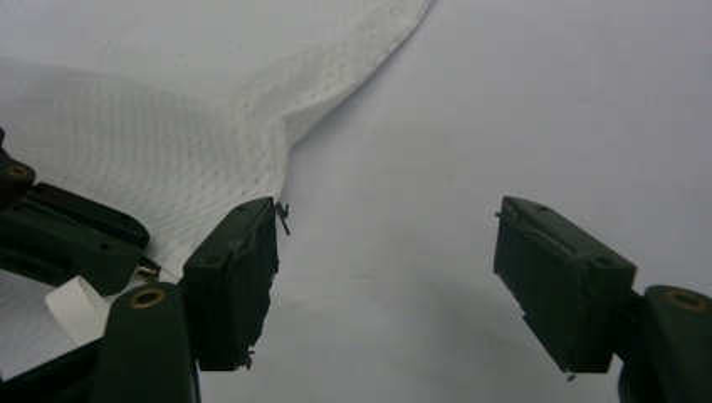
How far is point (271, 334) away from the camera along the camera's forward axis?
13.4 cm

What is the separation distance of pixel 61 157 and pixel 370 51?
0.572 ft

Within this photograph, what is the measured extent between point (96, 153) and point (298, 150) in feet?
0.361

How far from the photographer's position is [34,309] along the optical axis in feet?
0.490

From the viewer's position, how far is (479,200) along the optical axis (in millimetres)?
152

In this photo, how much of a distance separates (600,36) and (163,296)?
0.775ft

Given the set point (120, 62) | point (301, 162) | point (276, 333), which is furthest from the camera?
point (120, 62)

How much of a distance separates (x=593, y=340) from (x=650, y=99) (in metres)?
0.158

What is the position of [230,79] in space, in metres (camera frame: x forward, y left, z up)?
(0.210, 0.072, 0.070)

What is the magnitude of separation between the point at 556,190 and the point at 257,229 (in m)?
0.126

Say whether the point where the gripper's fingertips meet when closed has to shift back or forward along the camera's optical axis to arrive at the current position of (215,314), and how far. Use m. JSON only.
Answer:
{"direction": "back", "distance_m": 0.044}

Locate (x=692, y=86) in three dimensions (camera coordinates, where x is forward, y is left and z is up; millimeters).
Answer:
(172, -160, 54)

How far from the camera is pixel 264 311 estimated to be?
0.086 metres

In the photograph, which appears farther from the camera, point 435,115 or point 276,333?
point 435,115

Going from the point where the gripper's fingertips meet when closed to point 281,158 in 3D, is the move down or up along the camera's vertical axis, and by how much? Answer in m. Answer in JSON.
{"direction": "up", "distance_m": 0.026}

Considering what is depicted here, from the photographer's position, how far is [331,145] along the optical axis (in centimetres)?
17.4

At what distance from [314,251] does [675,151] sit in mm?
159

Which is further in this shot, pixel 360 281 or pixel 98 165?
pixel 98 165

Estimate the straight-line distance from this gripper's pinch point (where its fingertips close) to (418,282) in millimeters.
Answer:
38

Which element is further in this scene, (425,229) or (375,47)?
(375,47)

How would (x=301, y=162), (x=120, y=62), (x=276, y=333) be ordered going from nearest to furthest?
(x=276, y=333), (x=301, y=162), (x=120, y=62)

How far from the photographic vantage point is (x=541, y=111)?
0.172m

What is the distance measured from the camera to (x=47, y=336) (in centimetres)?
14.3

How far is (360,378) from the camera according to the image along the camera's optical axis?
4.85 inches

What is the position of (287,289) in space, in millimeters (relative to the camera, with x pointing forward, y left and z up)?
(141, 26, -34)

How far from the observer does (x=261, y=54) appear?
0.720 ft

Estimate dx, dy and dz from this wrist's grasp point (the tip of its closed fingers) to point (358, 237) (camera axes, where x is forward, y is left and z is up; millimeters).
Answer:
(37, 8, -8)
